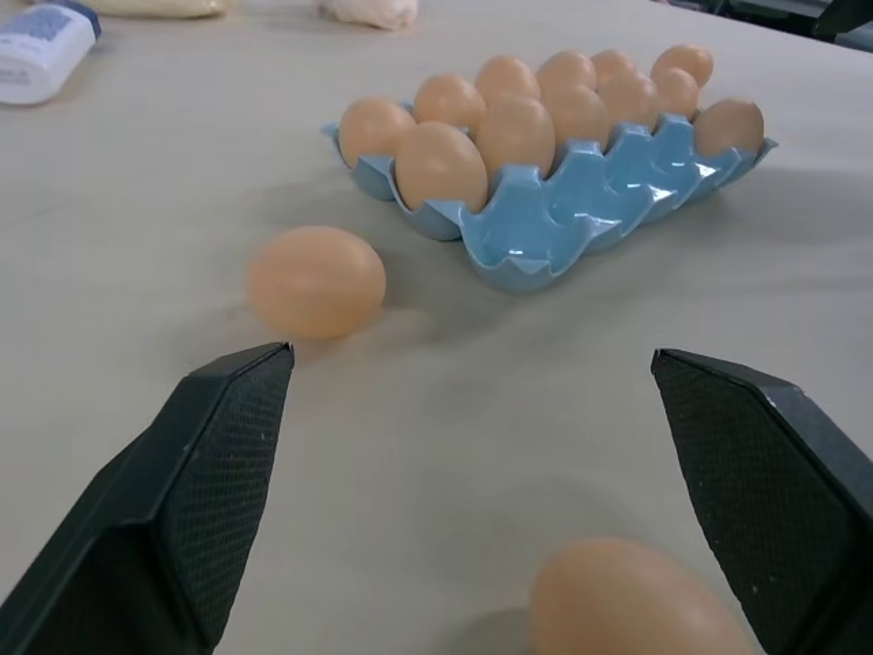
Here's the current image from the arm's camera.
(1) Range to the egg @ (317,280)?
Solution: 17.7 centimeters
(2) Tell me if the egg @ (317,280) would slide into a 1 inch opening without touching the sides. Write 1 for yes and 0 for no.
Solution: 0
